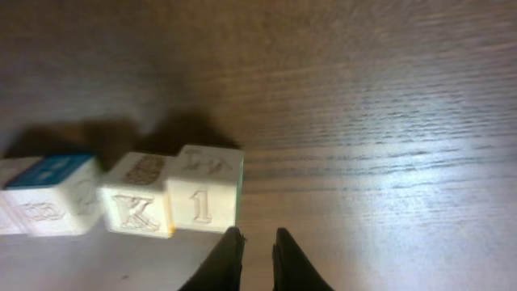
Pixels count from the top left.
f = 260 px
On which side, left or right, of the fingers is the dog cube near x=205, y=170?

Confirmed: left.

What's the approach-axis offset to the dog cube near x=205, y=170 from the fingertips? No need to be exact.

It's 3 cm.

